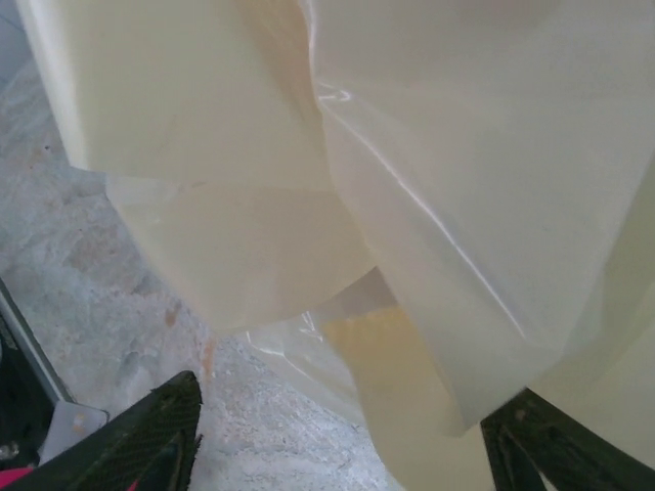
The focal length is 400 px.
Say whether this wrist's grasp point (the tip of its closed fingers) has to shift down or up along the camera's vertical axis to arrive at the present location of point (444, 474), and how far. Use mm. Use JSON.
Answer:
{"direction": "down", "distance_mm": 67}

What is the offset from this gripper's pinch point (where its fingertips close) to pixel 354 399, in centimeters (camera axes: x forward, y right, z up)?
(10.8, 1.0, -4.3)

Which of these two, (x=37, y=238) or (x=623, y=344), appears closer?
(x=623, y=344)

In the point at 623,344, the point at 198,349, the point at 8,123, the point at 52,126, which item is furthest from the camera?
the point at 8,123

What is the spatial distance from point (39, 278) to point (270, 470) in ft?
0.869

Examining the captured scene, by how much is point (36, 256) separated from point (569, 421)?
1.338ft

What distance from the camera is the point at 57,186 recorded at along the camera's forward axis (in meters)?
0.359

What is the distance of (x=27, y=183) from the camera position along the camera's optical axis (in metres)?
0.381

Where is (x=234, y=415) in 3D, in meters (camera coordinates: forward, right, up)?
(0.228, -0.055, -0.097)

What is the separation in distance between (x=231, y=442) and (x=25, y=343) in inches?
8.58

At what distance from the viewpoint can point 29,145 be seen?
1.305 ft

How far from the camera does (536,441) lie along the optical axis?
0.223 ft

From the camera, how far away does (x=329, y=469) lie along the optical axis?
19.9cm

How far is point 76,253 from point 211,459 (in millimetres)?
206

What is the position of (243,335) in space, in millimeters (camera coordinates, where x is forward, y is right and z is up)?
(238, -53, -53)

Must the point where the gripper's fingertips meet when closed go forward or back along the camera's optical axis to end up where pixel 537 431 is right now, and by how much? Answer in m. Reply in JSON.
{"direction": "back", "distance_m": 0.027}

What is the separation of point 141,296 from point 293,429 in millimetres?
146

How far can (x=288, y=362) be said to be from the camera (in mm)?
222

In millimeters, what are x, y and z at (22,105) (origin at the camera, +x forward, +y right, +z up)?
(425, -332, 151)

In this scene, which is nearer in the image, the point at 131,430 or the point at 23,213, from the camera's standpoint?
the point at 131,430

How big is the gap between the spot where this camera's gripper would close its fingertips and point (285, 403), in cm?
13.5

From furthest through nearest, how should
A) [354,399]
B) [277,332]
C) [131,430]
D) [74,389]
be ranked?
[74,389] > [277,332] > [354,399] > [131,430]

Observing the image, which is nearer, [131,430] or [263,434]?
[131,430]

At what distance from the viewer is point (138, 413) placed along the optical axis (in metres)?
0.071

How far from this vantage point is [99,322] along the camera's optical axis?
29.2cm

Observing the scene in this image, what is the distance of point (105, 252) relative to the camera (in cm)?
30.8
